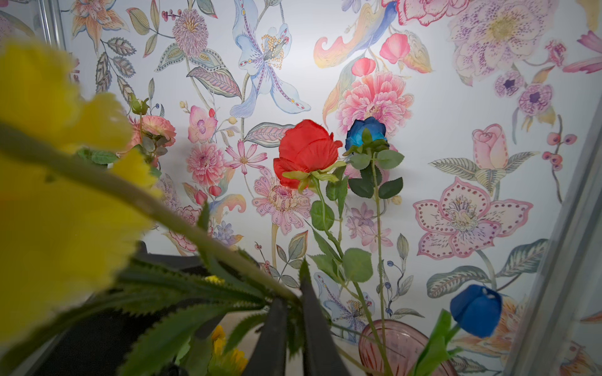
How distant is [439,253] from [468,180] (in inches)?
5.45

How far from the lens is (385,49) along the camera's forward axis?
0.37m

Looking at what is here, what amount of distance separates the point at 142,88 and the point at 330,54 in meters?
0.50

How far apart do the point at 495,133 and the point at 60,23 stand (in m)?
1.10

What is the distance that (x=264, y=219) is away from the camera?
1.683 feet

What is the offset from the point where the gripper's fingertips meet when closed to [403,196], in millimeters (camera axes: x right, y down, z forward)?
(212, -21, 310)

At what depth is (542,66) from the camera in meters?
0.31

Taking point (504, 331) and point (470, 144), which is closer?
point (470, 144)

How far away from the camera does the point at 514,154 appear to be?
1.118ft

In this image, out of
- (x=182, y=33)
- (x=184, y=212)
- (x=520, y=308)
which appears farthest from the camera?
(x=184, y=212)

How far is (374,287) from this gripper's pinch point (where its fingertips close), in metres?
0.43

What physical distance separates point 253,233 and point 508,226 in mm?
504

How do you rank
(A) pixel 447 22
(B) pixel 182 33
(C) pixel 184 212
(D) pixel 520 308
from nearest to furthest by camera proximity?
(A) pixel 447 22, (D) pixel 520 308, (B) pixel 182 33, (C) pixel 184 212

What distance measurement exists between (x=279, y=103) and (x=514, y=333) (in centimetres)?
60.7

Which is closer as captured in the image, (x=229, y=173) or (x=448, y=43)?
(x=448, y=43)

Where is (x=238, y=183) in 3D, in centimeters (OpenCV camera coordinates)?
(-13.8, 0.7, 51.9)

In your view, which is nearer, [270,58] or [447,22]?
[447,22]

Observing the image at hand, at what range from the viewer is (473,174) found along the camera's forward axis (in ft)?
1.19

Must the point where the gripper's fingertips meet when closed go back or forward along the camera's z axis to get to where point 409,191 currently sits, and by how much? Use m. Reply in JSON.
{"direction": "forward", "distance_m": 0.305}

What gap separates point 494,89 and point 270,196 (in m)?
0.44

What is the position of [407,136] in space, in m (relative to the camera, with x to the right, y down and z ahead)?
(0.208, -0.075, 0.385)

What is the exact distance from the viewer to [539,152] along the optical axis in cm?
33.1

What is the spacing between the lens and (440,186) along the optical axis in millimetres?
383

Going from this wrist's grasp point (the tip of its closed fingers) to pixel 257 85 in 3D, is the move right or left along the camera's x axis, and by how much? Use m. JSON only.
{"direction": "left", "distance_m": 0.079}

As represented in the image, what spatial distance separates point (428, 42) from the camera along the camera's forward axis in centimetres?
35.1

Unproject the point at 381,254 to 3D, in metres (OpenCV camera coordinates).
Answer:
(0.180, 0.143, 0.433)

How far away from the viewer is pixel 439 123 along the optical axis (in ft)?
1.20
